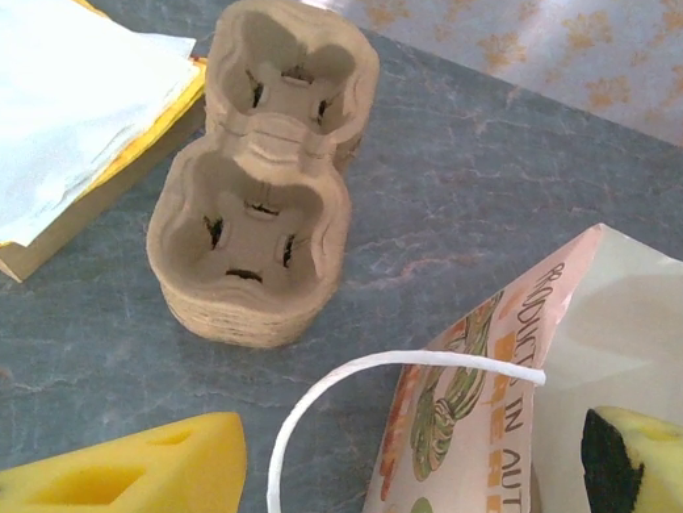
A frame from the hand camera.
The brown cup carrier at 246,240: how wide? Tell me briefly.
Around 9.6 centimeters, I'd say.
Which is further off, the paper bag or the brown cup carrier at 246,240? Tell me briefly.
The brown cup carrier is further.
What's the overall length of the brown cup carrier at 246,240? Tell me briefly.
23.5 centimeters, roughly.
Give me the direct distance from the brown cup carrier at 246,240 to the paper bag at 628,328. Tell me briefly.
Approximately 22.9 centimeters.
